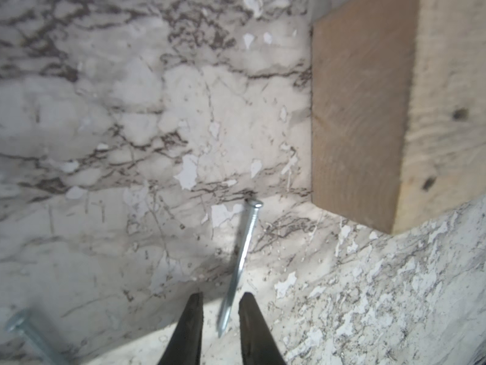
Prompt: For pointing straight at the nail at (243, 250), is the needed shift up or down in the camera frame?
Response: Up.

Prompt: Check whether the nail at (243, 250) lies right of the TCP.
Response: Yes.

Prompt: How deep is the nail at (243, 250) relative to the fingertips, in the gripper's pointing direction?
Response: 0.5 inches.

